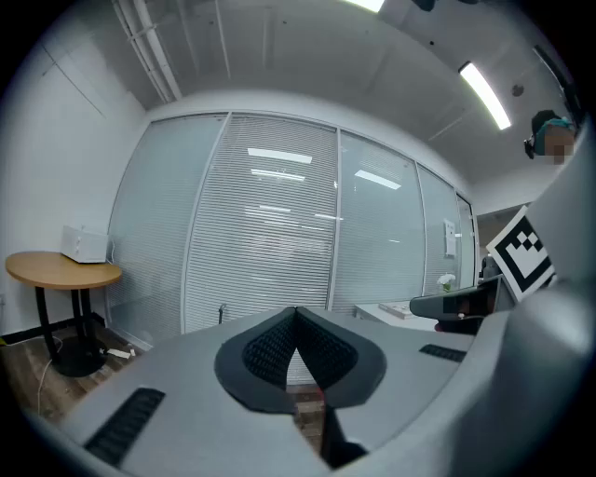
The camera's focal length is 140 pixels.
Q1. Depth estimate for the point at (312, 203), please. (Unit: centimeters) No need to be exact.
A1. 97 cm, roughly.

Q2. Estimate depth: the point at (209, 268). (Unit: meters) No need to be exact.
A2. 0.79 m.

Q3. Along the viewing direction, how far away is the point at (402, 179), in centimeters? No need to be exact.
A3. The camera is 118 cm from the point at (402, 179).

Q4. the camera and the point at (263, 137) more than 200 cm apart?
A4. No

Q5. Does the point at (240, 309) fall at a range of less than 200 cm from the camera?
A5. Yes

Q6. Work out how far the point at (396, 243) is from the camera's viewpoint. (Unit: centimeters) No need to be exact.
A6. The point at (396, 243) sits about 106 cm away.

